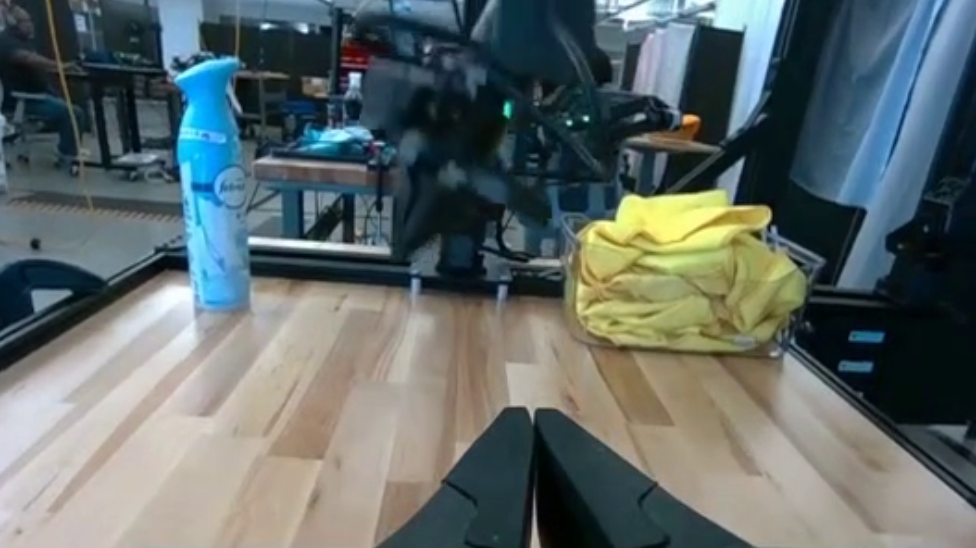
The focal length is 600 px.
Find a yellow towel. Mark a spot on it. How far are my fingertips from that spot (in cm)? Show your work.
Where the fingertips would meet: pixel (537, 439), depth ≈ 11.0 cm
Yellow towel: pixel (686, 286), depth ≈ 59.8 cm
Ahead = object depth - fingertip depth = 59.8 - 11.0 = 48.8 cm
Right of the fingertips ≈ 19.4 cm
Down from the fingertips ≈ -6.8 cm
Straight-line distance = √(ahead² + right² + down²) = √(48.8² + 19.4² + (-6.8)²) = 53.0 cm
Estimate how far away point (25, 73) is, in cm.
384.4
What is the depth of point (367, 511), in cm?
35.9
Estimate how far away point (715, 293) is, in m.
0.602
